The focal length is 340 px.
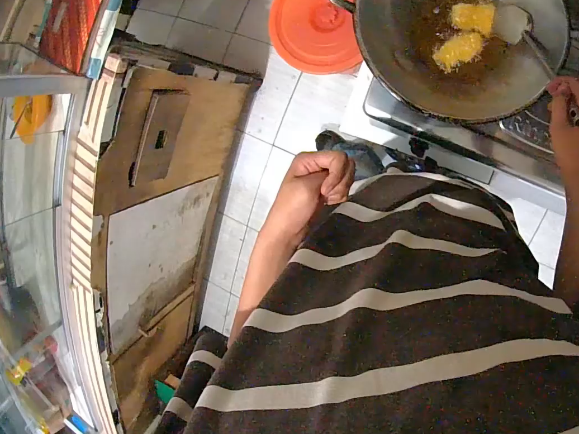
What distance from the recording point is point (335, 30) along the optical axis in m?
0.924

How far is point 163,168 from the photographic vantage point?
1004 millimetres

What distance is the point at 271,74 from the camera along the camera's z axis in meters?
1.403

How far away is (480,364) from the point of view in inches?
7.29

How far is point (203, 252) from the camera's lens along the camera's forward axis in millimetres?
1573

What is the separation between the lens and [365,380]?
0.672 ft

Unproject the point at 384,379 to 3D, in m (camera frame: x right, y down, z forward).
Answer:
(0.055, 0.107, 0.200)

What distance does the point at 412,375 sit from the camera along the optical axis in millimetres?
196

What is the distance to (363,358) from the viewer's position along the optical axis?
22.0cm

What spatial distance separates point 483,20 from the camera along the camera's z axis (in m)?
0.484
